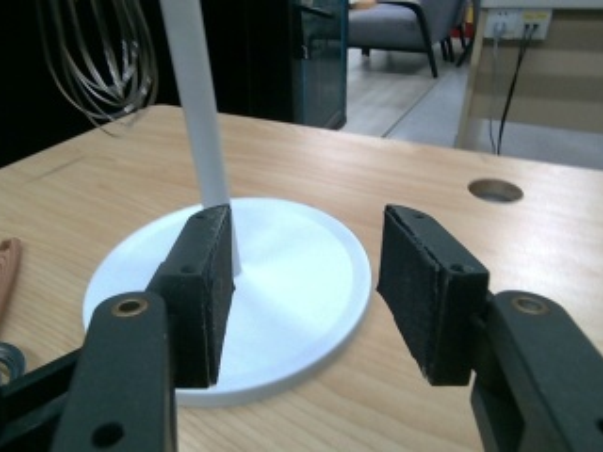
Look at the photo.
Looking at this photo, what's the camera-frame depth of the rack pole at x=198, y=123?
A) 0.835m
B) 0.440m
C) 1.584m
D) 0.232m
D
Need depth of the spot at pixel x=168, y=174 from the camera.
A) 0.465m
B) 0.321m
A
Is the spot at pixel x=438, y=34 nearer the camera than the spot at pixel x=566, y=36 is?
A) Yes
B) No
B
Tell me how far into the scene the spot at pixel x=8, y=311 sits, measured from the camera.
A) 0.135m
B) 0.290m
B
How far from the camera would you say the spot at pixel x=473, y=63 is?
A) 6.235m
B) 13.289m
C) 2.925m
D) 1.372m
D
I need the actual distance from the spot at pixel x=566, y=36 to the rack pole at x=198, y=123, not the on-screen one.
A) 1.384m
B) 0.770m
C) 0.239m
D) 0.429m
A
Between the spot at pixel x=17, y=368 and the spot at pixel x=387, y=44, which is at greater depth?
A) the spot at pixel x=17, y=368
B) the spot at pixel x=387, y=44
B
